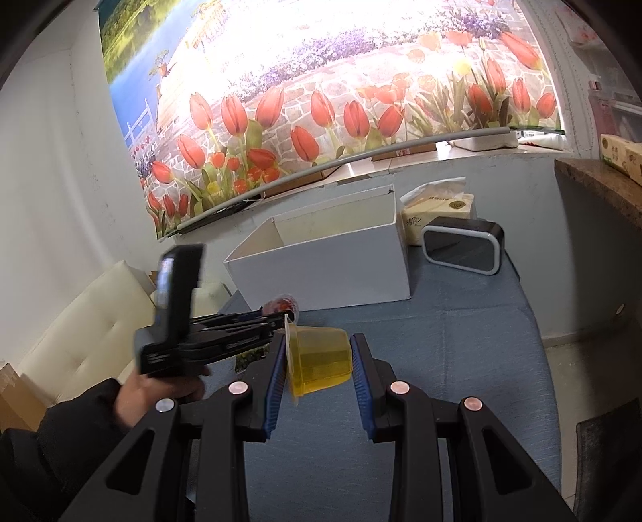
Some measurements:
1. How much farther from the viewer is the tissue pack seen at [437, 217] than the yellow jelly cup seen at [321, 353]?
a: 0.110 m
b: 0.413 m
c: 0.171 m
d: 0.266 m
d
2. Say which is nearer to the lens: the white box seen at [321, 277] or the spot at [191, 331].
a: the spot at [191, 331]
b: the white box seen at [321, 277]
a
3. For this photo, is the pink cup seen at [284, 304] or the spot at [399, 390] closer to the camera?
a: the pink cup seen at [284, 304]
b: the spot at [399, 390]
b
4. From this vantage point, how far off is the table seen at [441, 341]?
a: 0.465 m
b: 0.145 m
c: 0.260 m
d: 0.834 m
c
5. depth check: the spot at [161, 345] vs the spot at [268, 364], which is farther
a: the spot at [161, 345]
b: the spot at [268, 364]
a
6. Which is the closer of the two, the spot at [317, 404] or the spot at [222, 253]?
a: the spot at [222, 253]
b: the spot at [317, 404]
b
